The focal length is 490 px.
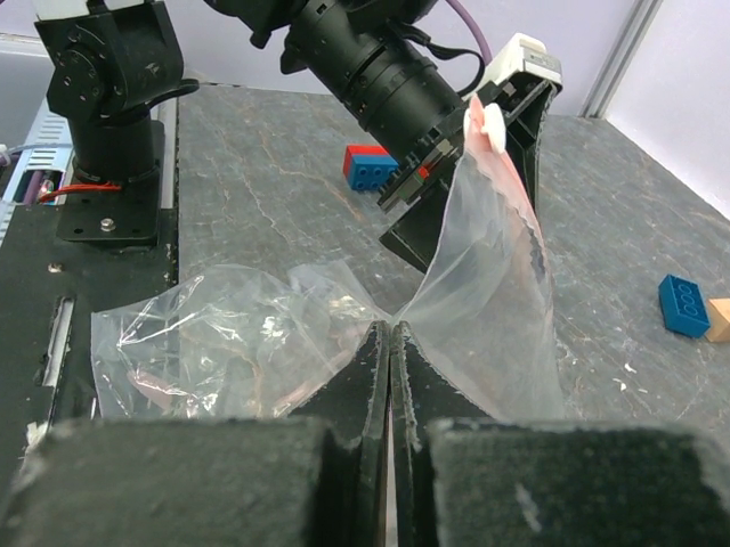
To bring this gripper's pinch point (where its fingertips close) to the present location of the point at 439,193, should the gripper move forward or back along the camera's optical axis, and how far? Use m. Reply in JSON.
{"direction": "forward", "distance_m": 0.144}

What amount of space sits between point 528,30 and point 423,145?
0.648 metres

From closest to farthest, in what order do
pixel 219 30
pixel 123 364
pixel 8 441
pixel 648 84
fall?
1. pixel 8 441
2. pixel 123 364
3. pixel 219 30
4. pixel 648 84

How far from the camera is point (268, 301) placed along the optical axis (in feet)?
1.245

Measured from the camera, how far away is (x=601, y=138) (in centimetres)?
77.5

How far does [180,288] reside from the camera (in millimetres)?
372

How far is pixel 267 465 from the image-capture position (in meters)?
0.033

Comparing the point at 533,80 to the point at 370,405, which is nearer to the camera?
the point at 370,405

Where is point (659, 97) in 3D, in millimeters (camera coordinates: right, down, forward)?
(485, -290, 778)

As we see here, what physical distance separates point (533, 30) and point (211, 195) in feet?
2.015

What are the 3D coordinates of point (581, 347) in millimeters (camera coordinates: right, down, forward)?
(185, 63, 410)

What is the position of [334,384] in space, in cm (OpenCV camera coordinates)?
(-0.6, 2.1, 9.5)

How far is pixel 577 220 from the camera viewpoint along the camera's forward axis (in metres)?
0.567

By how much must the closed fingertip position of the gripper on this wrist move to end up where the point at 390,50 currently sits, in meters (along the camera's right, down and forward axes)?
(0.007, -0.147, 0.136)

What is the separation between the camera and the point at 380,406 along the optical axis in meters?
0.085

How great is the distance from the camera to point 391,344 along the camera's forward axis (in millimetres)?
122

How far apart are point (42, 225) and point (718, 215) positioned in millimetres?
786

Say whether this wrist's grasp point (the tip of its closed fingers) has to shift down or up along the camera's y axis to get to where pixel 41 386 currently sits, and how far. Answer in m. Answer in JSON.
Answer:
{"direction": "down", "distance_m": 0.049}

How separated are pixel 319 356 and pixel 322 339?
0.016m

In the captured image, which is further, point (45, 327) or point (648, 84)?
point (648, 84)

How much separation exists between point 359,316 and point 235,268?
107mm

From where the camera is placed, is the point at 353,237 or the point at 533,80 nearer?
the point at 533,80

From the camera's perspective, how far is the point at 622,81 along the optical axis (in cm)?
84.9

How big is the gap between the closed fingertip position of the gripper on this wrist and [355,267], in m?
0.285

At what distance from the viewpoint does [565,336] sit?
0.416 m

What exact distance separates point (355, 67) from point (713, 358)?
0.406 meters

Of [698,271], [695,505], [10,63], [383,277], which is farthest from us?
[10,63]
